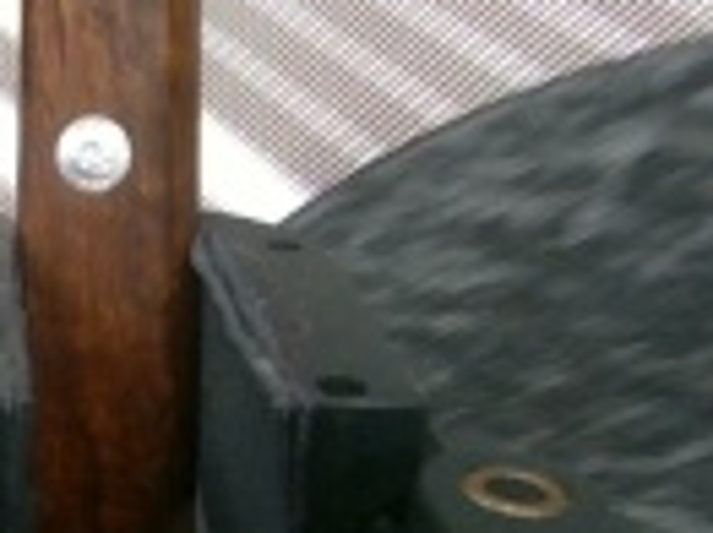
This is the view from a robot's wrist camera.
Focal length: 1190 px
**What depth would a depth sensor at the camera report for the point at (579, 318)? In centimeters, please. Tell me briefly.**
The point at (579, 318) sits about 16.4 cm away.

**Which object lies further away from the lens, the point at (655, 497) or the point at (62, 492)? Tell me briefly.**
The point at (655, 497) is the farther one.

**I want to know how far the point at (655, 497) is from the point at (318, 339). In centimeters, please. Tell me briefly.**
About 7.6 cm apart.

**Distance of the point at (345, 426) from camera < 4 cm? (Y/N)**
N

